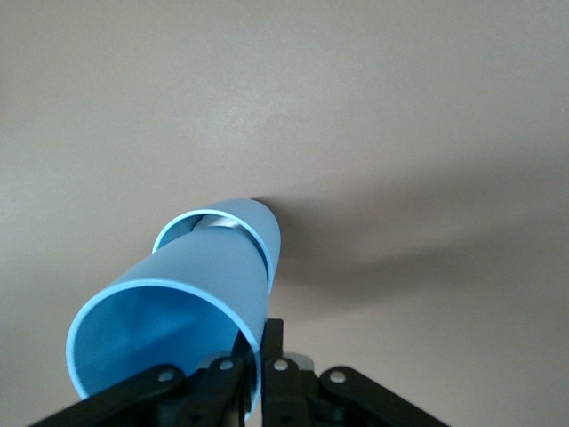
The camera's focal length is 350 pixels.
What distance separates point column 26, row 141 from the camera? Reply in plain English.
Along the camera's viewing axis, point column 26, row 141 is 13.2 inches out.
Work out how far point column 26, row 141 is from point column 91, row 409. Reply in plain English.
The distance from point column 26, row 141 to point column 91, row 409 is 13.3 inches.
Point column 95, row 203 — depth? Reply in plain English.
Point column 95, row 203 has a depth from the camera of 13.2 inches.
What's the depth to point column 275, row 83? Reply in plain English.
Along the camera's viewing axis, point column 275, row 83 is 11.3 inches out.
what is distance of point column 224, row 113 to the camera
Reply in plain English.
Measured from the camera, point column 224, row 113 is 11.8 inches away.
